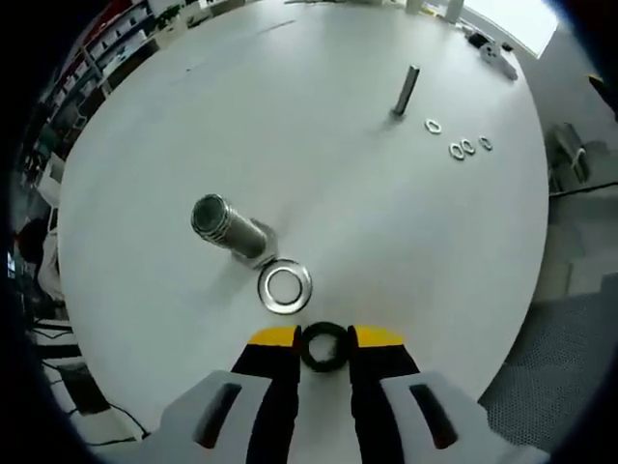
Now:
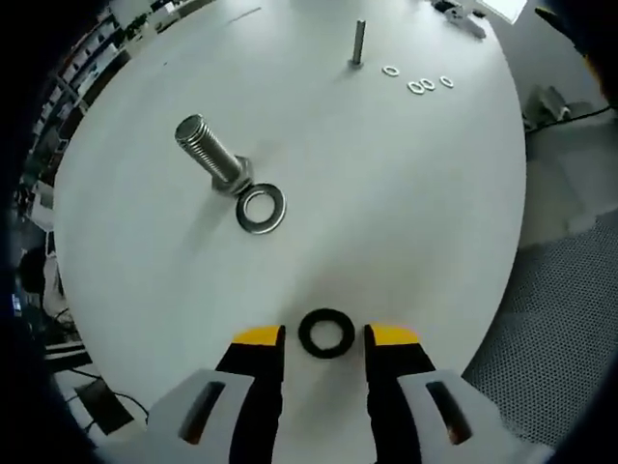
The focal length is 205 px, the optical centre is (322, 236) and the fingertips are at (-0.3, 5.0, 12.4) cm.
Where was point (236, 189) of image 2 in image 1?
[258, 264]
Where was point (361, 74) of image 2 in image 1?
[402, 128]
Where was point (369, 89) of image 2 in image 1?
[409, 147]
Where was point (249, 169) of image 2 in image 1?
[273, 242]
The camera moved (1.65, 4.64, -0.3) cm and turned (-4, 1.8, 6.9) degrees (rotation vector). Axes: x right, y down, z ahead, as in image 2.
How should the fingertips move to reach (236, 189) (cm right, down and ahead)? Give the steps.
In image 1: (258, 264)
Lens distortion: small
Corrected for the turn = (258, 264) rotated by (4, -1.8, -6.9) degrees = (254, 258)
Parallax in y = 258 − 189 = 69 px
Pixels from centre = 258 − 236 = 22 px
Depth = (focal length × move down − pixels from centre × move ahead) / parallax = (205 × 4.64 − 22 × (-0.3)) / 69 = (951.2 − (-6.6)) / 69 = 957.8 / 69 = 13.9 cm
Right of the camera ≈ -6.3 cm
Down from the camera ≈ -3.4 cm
From the fingertips = (right, down, depth) − fingertips = (-6.3, -3.4, 13.9) − (-0.3, 5.0, 12.4) = (-6.0, -8.4, 1.5) cm
Between the fingers? no
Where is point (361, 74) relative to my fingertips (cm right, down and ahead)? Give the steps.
In image 1: (402, 128)
Lens distortion: too large to triangulate
Depth ≈ 16.0 cm
Right of the camera ≈ 4.0 cm
Down from the camera ≈ -16.5 cm
From the fingertips = (right, down, depth) − fingertips = (4.0, -16.5, 16.0) − (-0.3, 5.0, 12.4) = (4.3, -21.5, 3.6) cm
Between the fingers? no
